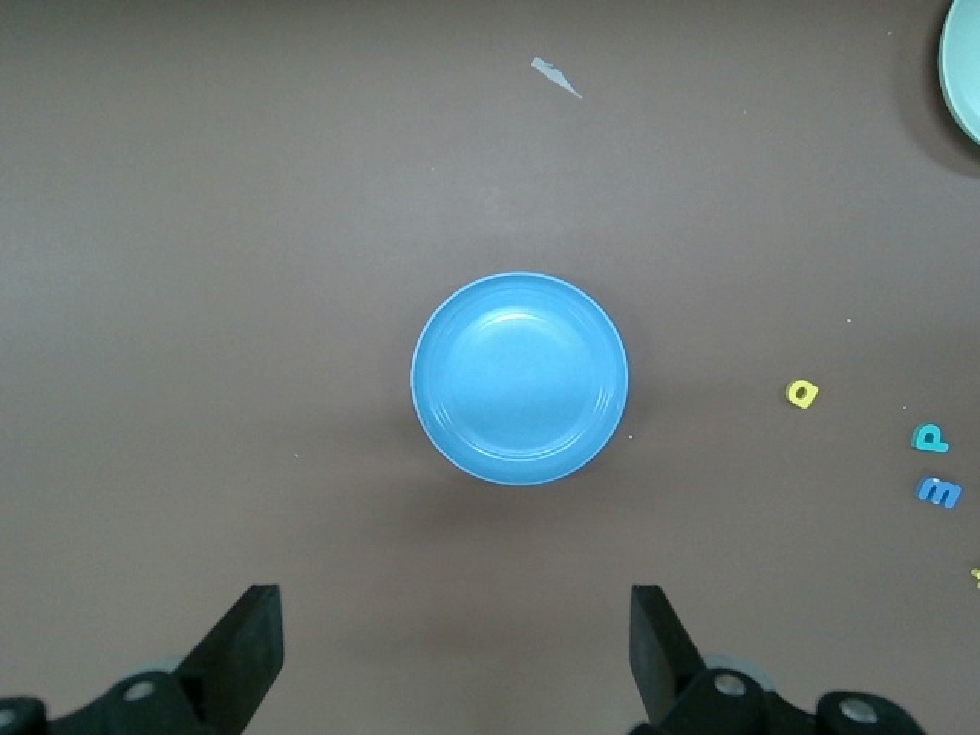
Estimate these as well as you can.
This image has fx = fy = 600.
Q1. Would you say the blue plate @ [519, 380] is left or right of the gripper?
A1. right

Q2. Determine, in the wrist camera frame, whether the TCP must shift up or down to point straight at the blue plate @ [519, 380].
A2. up

Q3. if the hand moves 300 millimetres straight ahead, does it still fall short of the blue plate @ [519, 380]
True or false?
A3. true

